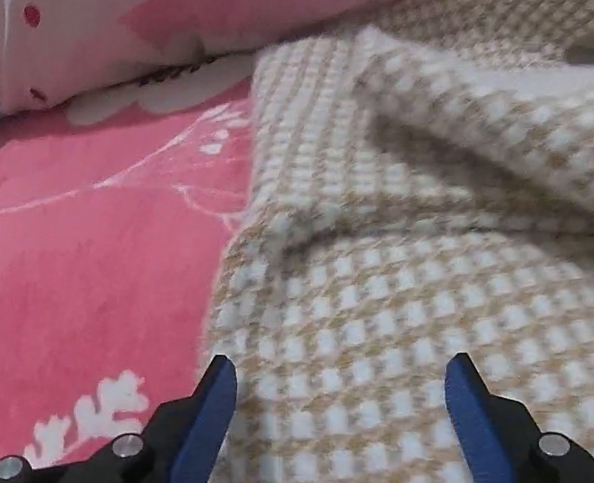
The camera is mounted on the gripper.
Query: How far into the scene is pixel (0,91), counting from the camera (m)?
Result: approximately 0.336 metres
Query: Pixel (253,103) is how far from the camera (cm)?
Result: approximately 24.2 centimetres
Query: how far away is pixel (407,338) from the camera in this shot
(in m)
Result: approximately 0.130 metres
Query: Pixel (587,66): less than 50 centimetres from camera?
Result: yep
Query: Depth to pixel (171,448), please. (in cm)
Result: approximately 7.7 centimetres
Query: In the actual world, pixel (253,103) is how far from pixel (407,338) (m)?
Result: approximately 0.169 metres
